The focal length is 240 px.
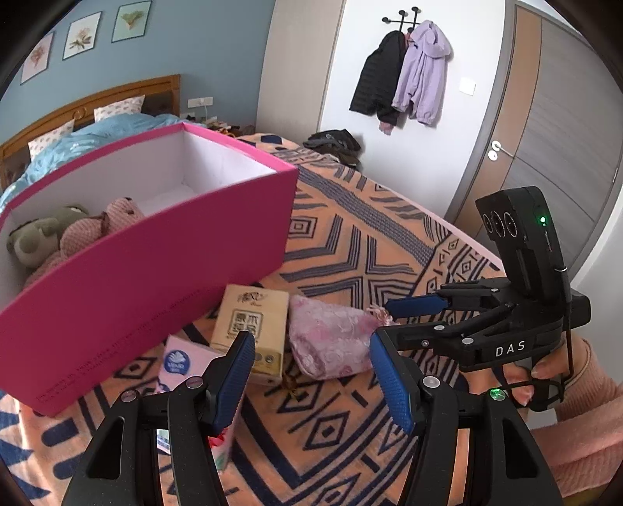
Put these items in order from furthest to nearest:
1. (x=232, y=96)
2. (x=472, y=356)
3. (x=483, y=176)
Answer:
(x=232, y=96) → (x=483, y=176) → (x=472, y=356)

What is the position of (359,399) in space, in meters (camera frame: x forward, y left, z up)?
(0.160, -0.034, -0.093)

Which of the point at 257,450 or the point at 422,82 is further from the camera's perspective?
the point at 422,82

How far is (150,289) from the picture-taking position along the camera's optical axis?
4.95 inches

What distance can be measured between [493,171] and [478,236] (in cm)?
41.8

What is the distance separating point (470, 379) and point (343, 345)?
142 millimetres

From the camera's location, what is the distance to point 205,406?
0.213 feet

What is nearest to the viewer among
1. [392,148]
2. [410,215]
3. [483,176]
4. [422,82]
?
[410,215]

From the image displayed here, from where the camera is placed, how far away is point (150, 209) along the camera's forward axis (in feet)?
0.873

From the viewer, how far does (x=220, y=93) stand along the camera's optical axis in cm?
161.7

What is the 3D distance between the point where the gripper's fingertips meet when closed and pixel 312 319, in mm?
42

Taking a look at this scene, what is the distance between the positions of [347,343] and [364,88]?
1626mm

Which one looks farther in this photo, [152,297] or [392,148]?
[392,148]

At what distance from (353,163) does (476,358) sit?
161.6 cm

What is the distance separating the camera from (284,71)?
60.08 inches

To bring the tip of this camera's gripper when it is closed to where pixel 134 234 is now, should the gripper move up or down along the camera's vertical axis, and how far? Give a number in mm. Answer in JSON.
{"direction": "up", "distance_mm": 56}

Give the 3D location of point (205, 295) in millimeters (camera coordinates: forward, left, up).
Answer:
(175, 84, -16)

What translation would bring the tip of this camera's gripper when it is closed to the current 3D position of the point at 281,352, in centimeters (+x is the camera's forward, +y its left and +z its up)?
(2.6, 2.1, -1.8)

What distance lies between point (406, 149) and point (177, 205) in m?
1.529

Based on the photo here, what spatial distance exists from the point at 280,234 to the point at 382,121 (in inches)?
57.47

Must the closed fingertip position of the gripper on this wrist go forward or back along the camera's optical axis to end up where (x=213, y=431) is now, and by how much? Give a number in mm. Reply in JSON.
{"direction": "back", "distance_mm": 72}

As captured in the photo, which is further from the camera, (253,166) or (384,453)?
(253,166)

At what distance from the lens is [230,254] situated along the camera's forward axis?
17.2 centimetres

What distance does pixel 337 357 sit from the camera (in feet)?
0.514

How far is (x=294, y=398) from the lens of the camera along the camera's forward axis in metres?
0.154

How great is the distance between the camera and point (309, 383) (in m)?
0.164

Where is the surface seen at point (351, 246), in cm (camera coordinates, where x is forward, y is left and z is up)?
(28.9, -4.7, 3.4)
